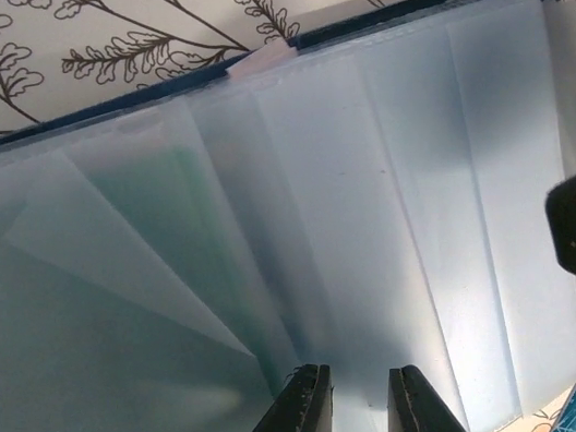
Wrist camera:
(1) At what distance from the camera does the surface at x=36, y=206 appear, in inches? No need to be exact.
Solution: Roughly 3 inches.
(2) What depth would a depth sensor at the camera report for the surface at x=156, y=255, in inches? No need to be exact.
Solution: Depth: 3 inches.
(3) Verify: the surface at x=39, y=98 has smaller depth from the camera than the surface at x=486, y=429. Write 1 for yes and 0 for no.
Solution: 1
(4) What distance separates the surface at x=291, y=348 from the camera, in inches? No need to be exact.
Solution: Depth: 4 inches.
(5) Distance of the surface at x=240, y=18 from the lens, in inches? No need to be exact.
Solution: 3 inches or so.
